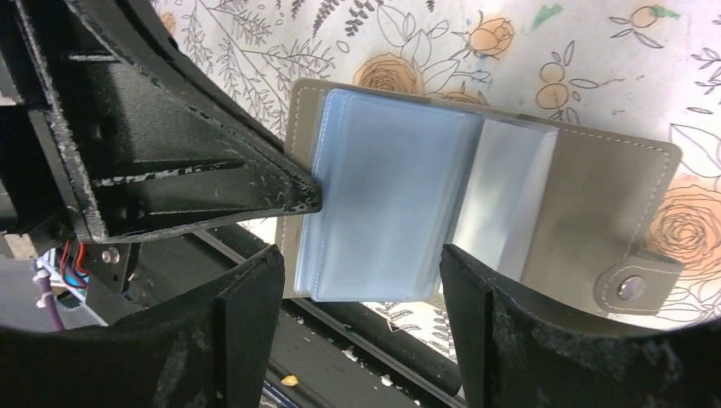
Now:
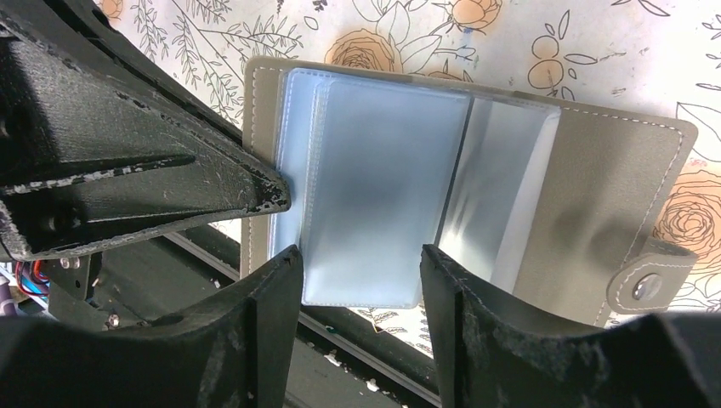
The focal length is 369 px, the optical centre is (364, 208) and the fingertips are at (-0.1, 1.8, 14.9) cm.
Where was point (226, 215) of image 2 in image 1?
[266, 213]
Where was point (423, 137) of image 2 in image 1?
[437, 151]
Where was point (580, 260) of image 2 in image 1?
[575, 264]
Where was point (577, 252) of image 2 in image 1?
[573, 258]
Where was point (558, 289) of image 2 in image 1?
[558, 290]
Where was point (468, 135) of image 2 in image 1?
[478, 151]
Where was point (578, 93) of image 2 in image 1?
[581, 114]
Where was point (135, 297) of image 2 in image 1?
[167, 292]
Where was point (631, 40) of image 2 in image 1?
[628, 68]
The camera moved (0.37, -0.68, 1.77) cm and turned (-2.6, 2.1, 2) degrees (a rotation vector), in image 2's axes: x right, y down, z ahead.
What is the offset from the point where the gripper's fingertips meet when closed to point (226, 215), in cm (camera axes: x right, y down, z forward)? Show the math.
In image 1: (266, 213)
Lens distortion: small
With the camera's turn undone = (266, 213) rotated by (2.6, -2.1, -2) degrees = (251, 200)
Shift in x = 251 - 226 = 25 px
Pixels from centre = 251 - 364 = -113 px
Depth = (focal length * move right - pixels from centre * move ahead) / shift = (369 * 0.37 - (-113) * 1.77) / 25 = (136.53 - (-200.01)) / 25 = 336.54 / 25 = 13.5 cm
Right of the camera = (x - centre x) * depth / focal length = (226 - 364) * 13.5 / 369 = -5.0 cm
Down from the camera = (y - centre y) * depth / focal length = (215 - 208) * 13.5 / 369 = 0.3 cm
Offset = (right, down, depth) - fingertips = (-5.0, 0.3, 13.5) - (-0.1, 1.8, 14.9) = (-4.9, -1.5, -1.4) cm
If I closed now, would that point be between the fingertips? no
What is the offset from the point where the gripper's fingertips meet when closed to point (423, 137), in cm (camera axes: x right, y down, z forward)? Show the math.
In image 1: (437, 151)
Lens distortion: small
With the camera's turn undone = (437, 151) rotated by (2.6, -2.1, -2) degrees = (421, 132)
Shift in y = 132 - 137 = -5 px, too small to triangulate
Depth: about 13.0 cm
Right of the camera = (x - centre x) * depth / focal length = (423 - 364) * 13.0 / 369 = 2.1 cm
Down from the camera = (y - centre y) * depth / focal length = (137 - 208) * 13.0 / 369 = -2.5 cm
Offset = (right, down, depth) - fingertips = (2.1, -2.5, 13.0) - (-0.1, 1.8, 14.9) = (2.2, -4.3, -1.9) cm
If I closed now, would that point be between the fingertips? no
